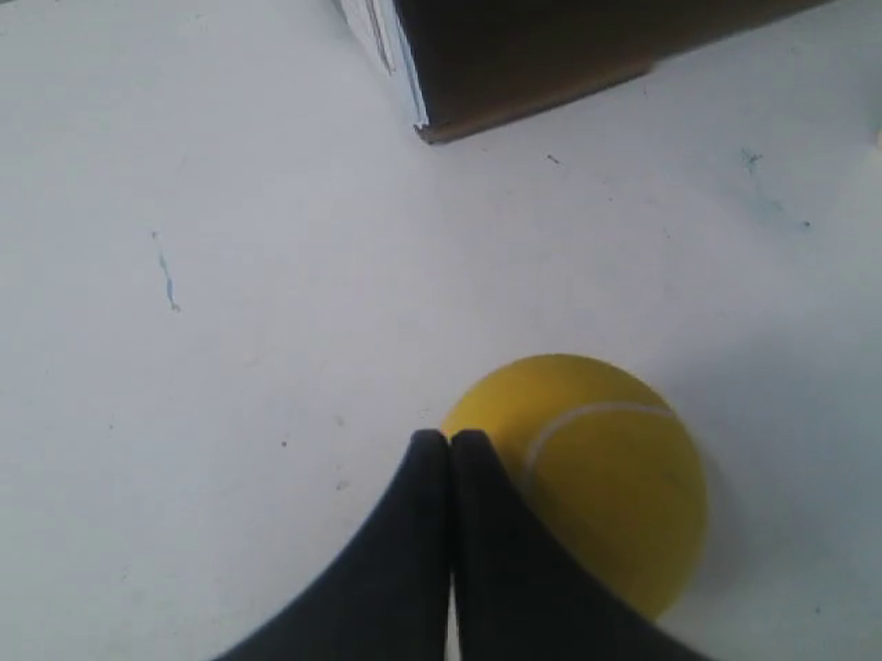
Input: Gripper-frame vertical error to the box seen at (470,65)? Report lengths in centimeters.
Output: up by 6.4
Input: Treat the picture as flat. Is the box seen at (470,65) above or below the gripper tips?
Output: above
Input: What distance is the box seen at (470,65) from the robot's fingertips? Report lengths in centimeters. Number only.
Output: 19.5
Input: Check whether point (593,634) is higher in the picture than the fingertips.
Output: no
